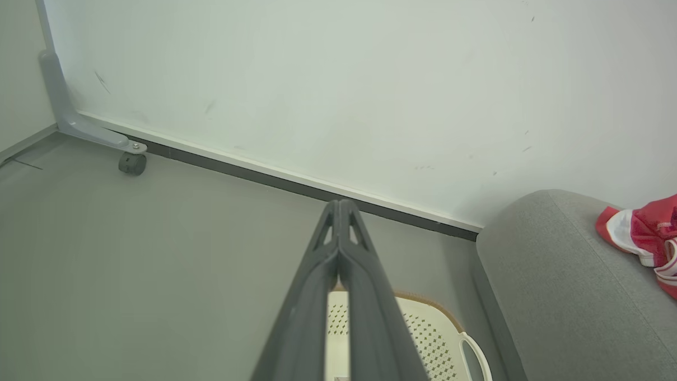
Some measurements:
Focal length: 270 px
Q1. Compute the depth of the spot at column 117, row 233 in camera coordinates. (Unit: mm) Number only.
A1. 540

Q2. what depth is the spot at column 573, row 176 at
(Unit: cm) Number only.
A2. 72.3

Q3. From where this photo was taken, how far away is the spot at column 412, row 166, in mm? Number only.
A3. 727

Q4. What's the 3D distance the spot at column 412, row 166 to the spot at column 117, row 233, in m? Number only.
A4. 0.702

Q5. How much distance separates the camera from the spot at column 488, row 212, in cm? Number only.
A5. 80.9

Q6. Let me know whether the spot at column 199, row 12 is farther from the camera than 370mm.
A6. Yes.

